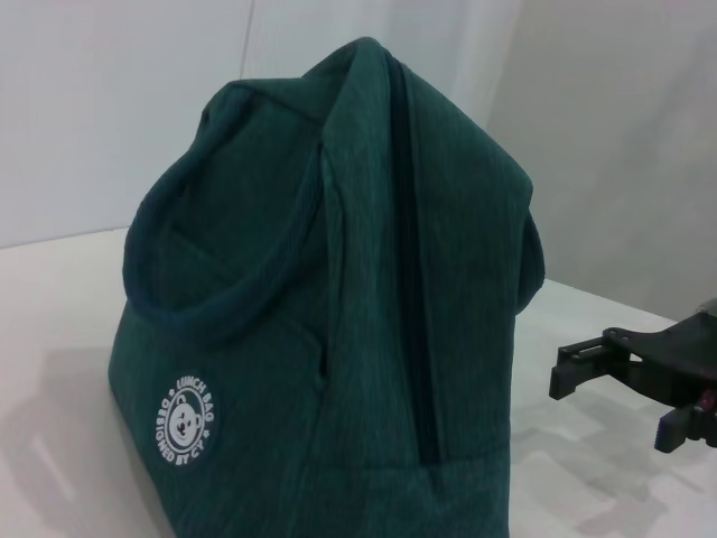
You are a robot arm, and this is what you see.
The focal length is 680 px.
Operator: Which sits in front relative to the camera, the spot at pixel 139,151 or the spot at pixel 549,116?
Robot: spot at pixel 139,151
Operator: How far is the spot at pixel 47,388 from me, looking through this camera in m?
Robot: 0.4
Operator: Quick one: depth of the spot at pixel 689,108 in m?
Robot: 1.5
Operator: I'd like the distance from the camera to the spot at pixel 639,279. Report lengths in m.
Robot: 1.6
